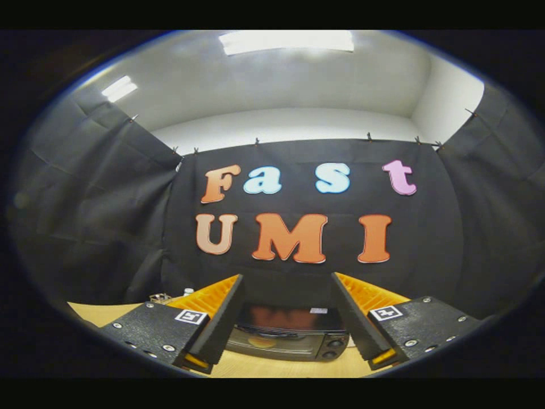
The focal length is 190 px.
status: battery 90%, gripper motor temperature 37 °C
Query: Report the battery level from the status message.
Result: 90%
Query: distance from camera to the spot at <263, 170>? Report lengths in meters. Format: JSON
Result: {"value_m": 1.207}
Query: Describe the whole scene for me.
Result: A wide fisheye view shows two black and orange gripper fingers reaching over a light wooden table towards a small toaster oven. Behind it hangs a black cloth with colourful letters spelling "Fast UMI", and there are lights on the pale ceiling above.
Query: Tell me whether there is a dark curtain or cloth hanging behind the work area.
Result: Yes, dark cloth hangs behind the work area.
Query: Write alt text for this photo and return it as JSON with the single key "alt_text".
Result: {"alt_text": "Fisheye view of two gripper fingers in front of a toaster oven on a table, with colourful letters on a black backdrop"}
